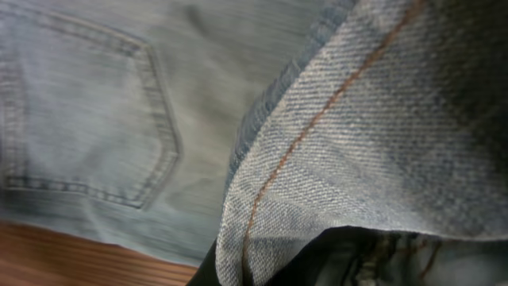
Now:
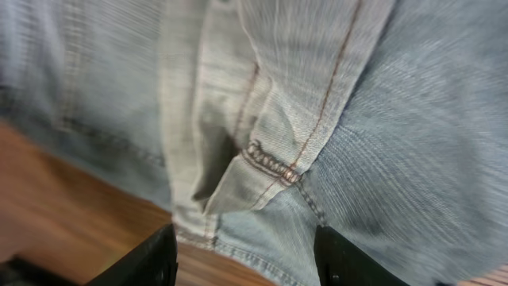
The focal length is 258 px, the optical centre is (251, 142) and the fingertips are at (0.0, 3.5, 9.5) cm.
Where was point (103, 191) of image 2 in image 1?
[25, 235]
